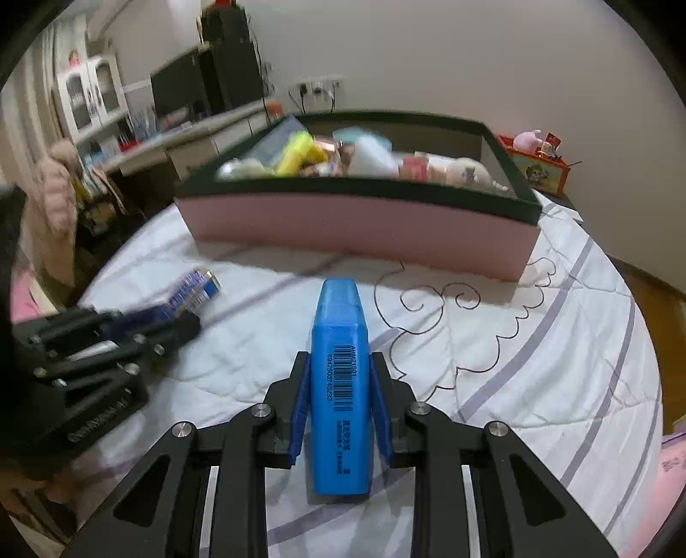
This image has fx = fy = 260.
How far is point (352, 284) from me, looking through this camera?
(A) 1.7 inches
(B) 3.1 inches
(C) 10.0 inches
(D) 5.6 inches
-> (D)
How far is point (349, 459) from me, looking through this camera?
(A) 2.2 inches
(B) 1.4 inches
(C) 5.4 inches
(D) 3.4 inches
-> (D)
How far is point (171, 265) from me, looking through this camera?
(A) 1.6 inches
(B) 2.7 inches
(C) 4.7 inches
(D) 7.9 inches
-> (D)
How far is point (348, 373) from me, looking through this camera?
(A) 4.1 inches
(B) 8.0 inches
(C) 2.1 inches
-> (A)
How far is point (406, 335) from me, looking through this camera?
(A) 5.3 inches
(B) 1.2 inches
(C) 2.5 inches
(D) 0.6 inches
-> (A)
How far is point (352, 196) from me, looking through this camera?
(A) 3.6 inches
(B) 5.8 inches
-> (B)
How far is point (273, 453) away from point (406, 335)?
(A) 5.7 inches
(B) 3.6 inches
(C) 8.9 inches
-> (B)
